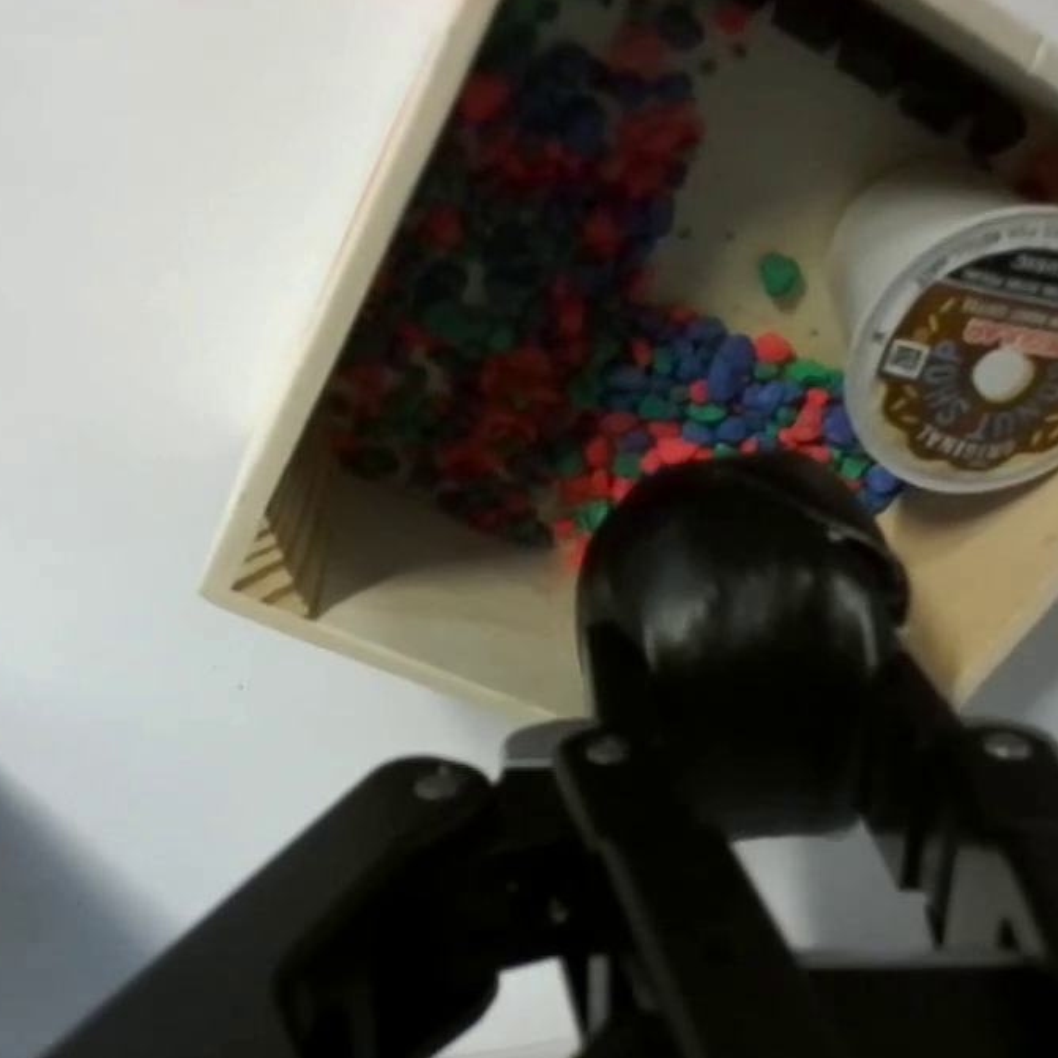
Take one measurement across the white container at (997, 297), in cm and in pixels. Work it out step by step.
True size: about 5.1 cm
Opposite edges: (924, 488), (1027, 203)
Size in the image = sqrt((1027 - 924)^2 + (488 - 203)^2) = 303 px
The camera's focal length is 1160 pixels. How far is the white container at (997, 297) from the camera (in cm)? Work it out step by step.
Depth = focal length * true size / size in the image = 1160 * 5.1 / 303 = 19.5 cm
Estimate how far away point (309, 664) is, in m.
0.28
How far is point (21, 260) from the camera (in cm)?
22.2
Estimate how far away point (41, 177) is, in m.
0.21
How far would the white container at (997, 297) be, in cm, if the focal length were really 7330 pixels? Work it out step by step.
Depth = focal length * true size / size in the image = 7330 * 5.1 / 303 = 123.4 cm
